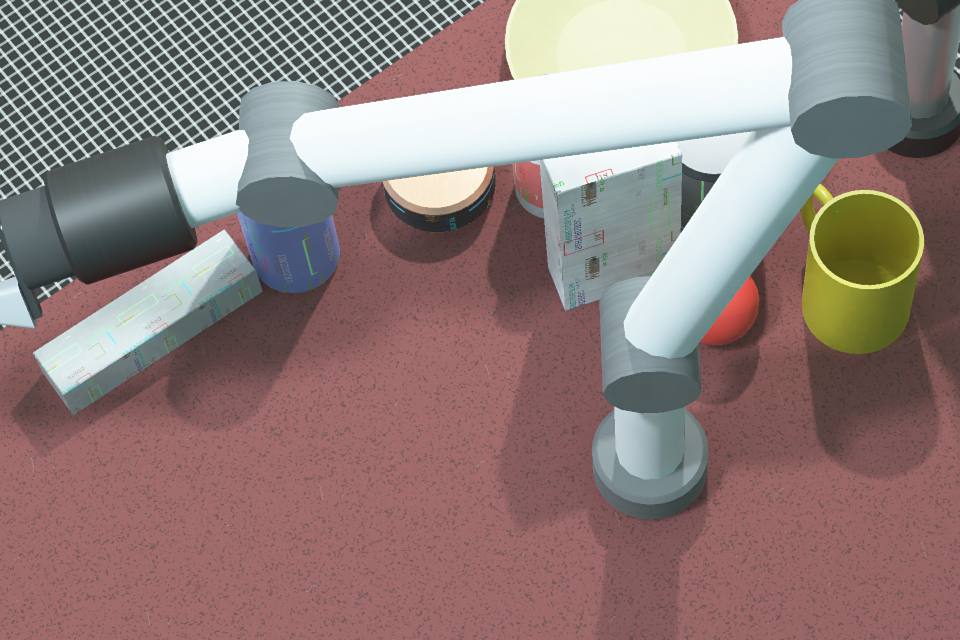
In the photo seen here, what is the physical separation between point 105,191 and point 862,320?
563 mm

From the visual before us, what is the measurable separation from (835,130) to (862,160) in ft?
1.910

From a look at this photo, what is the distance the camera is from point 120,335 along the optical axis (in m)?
1.750

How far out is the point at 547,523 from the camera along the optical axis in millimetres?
1701

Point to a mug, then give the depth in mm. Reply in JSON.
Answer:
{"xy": [860, 255], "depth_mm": 1770}

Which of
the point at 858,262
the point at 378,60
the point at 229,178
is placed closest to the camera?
the point at 229,178

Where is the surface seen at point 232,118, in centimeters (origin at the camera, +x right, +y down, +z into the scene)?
(-28.9, -23.5, 282.3)

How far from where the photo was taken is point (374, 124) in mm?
1407

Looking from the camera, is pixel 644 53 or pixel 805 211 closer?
pixel 805 211

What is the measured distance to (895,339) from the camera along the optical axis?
174.8 centimetres

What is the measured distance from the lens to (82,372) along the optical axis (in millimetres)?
1738

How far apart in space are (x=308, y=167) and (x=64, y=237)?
151mm

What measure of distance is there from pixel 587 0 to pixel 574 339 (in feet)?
0.965

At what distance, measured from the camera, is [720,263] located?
4.584ft

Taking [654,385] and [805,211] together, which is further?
[805,211]

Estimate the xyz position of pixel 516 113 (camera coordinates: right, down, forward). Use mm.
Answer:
(20, -115, 1350)

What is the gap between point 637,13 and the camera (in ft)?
6.191

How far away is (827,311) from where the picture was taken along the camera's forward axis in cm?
170.7
